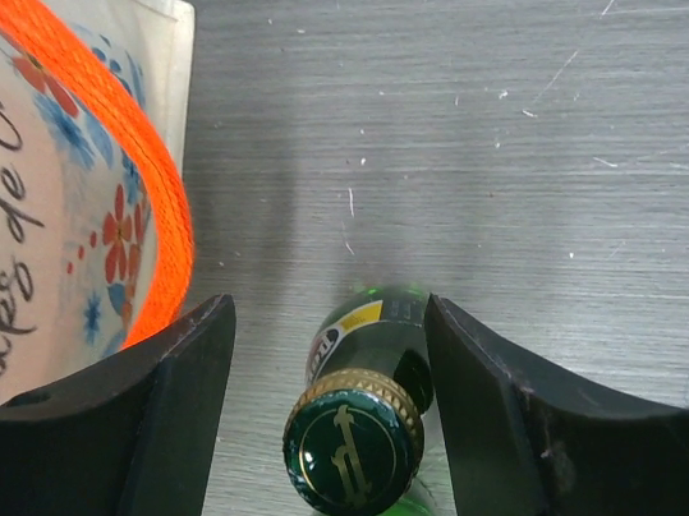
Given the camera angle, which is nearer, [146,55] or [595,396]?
[595,396]

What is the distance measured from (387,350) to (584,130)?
198mm

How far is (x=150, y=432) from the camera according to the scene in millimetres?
84

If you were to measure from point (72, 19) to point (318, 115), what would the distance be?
134 mm

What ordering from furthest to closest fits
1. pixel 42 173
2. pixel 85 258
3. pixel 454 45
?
pixel 454 45 → pixel 85 258 → pixel 42 173

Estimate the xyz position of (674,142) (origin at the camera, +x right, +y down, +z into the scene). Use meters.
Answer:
(0.174, -0.061, 0.264)

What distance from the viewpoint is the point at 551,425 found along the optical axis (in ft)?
0.214

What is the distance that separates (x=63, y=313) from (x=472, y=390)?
0.137 meters

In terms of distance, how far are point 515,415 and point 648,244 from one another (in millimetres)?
230

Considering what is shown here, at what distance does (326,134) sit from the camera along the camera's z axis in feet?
0.966

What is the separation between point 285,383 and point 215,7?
0.779ft

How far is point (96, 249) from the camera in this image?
187 mm

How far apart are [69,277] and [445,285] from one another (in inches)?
7.29

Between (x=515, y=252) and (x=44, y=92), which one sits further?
(x=515, y=252)

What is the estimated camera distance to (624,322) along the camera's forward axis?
262 millimetres

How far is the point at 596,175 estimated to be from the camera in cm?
27.0

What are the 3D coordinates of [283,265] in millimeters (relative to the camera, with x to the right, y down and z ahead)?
(-36, 4, 293)

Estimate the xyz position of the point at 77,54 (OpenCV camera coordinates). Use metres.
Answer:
(-0.075, -0.057, 0.137)

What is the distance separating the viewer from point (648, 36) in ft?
0.885

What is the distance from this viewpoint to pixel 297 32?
30.2 cm

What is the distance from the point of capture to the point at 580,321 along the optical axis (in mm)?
266

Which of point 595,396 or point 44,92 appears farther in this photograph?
point 44,92

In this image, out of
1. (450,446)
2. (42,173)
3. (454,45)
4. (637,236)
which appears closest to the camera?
(450,446)
